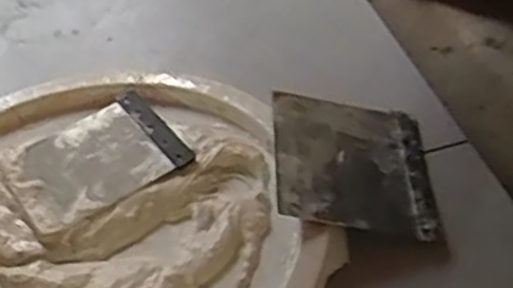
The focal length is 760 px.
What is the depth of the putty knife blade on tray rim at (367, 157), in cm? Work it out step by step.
Edge pixels: (273, 92), (440, 237)
Actual size ≈ 14.4 cm
Size in the image = sqrt((440 - 273)^2 + (237 - 92)^2) = 221 px
Depth = focal length * actual size / size in the image = 760 * 14.4 / 221 = 49.5 cm
